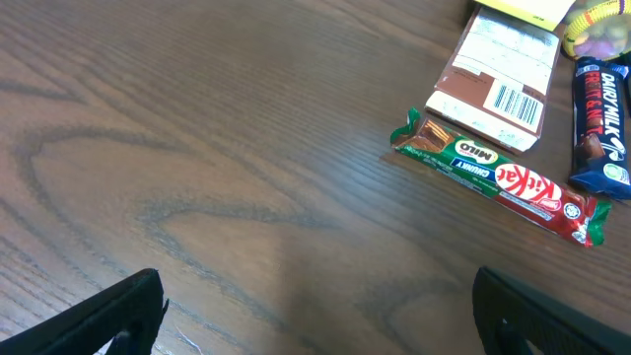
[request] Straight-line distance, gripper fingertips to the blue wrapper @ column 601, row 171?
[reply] 22.4 cm
